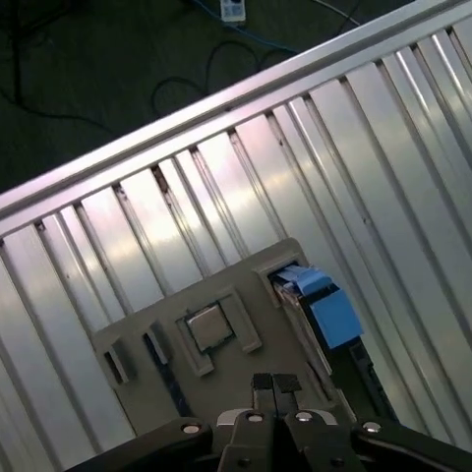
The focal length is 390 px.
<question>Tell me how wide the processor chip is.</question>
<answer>0.033 m</answer>
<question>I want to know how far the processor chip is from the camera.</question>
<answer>0.344 m</answer>
